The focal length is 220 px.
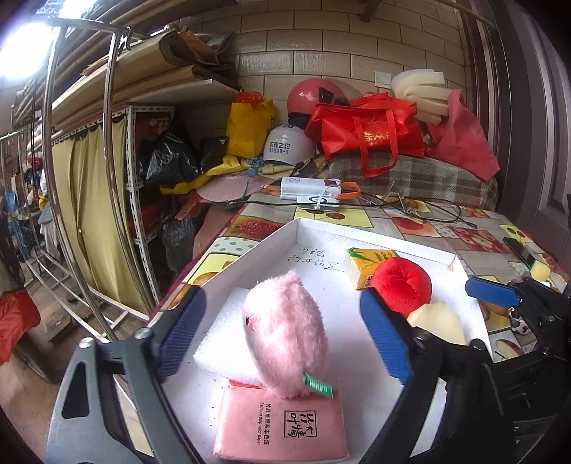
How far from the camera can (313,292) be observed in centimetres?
23.7

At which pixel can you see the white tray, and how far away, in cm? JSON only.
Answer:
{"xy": [357, 236], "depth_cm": 30.1}

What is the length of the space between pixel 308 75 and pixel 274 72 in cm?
17.1

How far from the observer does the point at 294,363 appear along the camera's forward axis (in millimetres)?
92

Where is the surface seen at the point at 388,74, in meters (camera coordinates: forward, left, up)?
(0.777, -0.523, 0.792)

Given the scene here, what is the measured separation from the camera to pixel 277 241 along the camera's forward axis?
28.8cm

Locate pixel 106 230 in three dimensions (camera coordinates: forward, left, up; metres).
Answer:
(0.853, 0.889, 0.024)

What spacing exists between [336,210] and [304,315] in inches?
16.14

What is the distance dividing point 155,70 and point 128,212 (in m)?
0.605

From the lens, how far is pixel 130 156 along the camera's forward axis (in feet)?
2.277

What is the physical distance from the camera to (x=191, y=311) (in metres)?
0.090

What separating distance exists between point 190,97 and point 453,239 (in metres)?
1.040

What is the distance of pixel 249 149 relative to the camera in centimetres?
81.7

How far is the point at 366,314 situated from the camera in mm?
102

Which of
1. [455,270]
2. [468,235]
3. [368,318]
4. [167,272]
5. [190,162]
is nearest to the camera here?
[368,318]

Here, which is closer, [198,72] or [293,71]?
[198,72]

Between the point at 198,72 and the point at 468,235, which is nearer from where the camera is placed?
the point at 468,235

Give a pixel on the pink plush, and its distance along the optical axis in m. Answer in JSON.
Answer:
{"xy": [286, 336], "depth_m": 0.097}

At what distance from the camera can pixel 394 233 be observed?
0.385 meters

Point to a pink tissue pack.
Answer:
(282, 425)
